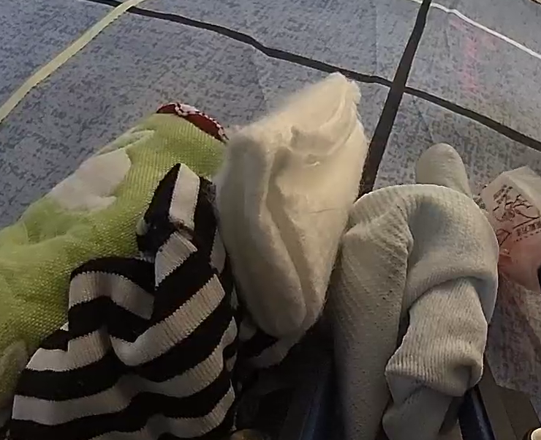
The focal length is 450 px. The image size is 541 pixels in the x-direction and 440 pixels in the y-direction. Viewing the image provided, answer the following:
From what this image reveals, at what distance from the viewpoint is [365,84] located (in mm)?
213

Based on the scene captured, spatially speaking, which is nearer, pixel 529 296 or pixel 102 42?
pixel 529 296

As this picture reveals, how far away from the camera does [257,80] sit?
0.665 ft

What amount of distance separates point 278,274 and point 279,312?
1.0 cm

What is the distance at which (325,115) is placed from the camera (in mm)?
103

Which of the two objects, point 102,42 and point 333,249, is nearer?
point 333,249

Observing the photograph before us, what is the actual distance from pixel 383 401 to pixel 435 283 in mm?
30

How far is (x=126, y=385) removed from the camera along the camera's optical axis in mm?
75

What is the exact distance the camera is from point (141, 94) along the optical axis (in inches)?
7.33

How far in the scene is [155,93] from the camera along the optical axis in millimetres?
188

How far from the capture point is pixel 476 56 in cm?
26.6

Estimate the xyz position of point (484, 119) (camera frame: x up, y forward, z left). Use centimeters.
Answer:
(5.4, 21.2, -10.9)

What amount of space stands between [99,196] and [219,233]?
45 millimetres

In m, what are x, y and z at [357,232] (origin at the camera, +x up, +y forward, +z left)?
(-0.003, 0.105, -0.021)

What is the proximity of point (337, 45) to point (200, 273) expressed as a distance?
19.2 centimetres

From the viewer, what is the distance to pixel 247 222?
0.085m

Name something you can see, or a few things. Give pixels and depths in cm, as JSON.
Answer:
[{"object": "green towel", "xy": [28, 260], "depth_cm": 9.3}, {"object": "grey sock", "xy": [417, 319], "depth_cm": 9.2}, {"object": "striped sock", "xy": [130, 355], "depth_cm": 7.3}]

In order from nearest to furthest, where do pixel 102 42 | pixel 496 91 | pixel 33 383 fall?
pixel 33 383 < pixel 102 42 < pixel 496 91
